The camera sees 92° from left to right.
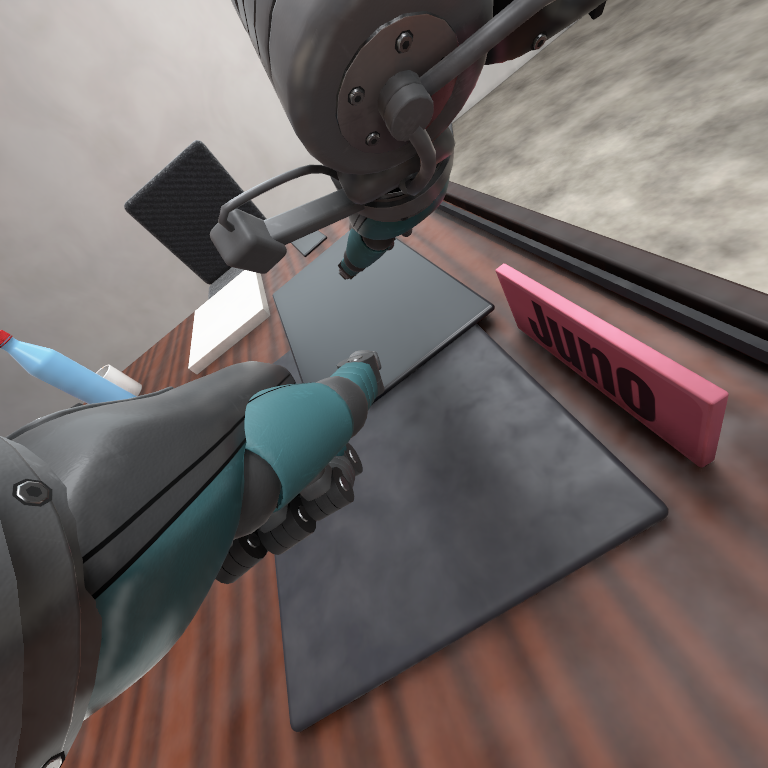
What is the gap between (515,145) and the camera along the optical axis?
223.6 cm

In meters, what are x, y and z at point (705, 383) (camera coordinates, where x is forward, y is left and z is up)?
(0.214, -0.188, 0.000)

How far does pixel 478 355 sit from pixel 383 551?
0.753 feet

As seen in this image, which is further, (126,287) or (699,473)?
(126,287)

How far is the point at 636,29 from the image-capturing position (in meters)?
2.287

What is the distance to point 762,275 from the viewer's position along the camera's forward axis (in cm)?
105.1

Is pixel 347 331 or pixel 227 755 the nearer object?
pixel 227 755

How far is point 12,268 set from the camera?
2573 mm

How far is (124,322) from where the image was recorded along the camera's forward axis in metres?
3.020

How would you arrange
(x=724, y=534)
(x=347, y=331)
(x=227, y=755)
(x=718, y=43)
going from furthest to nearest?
(x=718, y=43) → (x=347, y=331) → (x=227, y=755) → (x=724, y=534)

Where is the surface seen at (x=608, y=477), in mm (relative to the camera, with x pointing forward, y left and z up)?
(280, -171, -71)

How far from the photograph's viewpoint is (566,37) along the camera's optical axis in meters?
2.789

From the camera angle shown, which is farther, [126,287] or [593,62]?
[126,287]

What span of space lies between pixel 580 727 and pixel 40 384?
13.636 feet

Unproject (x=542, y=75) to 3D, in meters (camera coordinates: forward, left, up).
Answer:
(2.618, -1.133, 2.206)

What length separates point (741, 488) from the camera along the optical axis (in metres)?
0.248

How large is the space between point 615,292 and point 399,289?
28.6cm

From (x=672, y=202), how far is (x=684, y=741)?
67.69 inches

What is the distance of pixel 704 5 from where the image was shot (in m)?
2.038

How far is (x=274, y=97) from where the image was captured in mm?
2510

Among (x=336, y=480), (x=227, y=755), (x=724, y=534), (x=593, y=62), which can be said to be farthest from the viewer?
(x=593, y=62)

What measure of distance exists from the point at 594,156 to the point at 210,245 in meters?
1.946

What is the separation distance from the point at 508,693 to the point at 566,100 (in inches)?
116.26
